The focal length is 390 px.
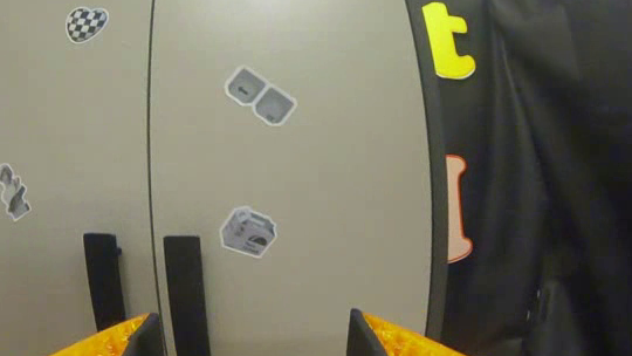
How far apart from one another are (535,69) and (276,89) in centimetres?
88.2

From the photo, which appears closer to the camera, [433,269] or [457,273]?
[433,269]

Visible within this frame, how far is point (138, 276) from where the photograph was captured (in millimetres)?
290

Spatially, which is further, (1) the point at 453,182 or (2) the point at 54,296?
(1) the point at 453,182

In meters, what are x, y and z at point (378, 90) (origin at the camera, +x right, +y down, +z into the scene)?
(0.057, -0.085, 0.320)

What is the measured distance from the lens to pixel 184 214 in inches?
11.72

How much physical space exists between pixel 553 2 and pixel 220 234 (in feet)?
3.344

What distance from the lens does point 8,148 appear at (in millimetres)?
276

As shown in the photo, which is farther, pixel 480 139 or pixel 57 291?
pixel 480 139

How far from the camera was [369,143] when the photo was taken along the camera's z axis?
31.7 centimetres

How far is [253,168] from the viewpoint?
0.306 m

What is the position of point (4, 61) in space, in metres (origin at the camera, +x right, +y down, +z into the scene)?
(-0.324, -0.139, 0.278)

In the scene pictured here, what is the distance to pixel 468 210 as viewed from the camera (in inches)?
36.62

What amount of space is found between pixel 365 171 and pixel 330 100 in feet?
0.245

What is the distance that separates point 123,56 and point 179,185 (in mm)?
148

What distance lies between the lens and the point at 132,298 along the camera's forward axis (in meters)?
0.288

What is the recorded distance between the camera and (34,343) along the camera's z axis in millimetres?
269

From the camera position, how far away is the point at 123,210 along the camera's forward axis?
0.954 feet

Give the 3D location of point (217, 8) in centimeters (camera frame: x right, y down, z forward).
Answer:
(-8.7, -17.9, 30.9)

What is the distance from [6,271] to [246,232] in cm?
25.3

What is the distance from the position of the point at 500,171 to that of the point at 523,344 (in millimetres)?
564
